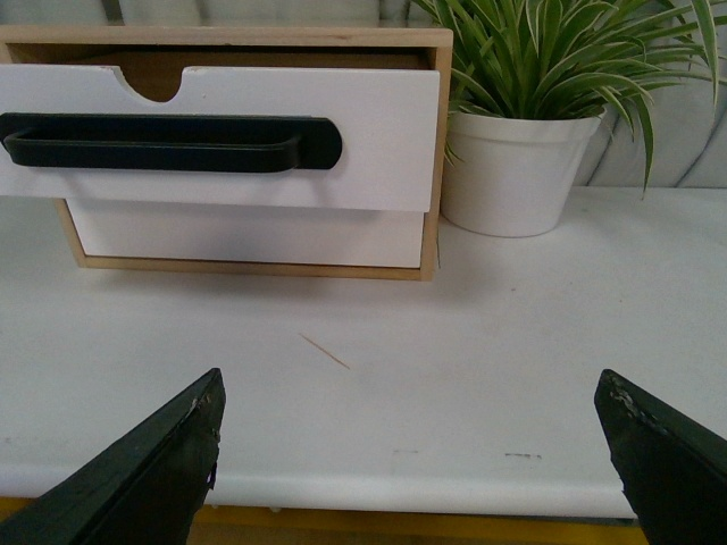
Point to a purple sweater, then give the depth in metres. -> The camera can't see the purple sweater from here.
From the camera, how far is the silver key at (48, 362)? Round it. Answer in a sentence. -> No silver key in view, so I can't say.
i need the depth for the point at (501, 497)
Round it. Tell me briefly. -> Somewhere near 0.25 meters.
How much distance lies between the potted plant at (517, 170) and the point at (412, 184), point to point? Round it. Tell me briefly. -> About 0.22 meters, straight-line.
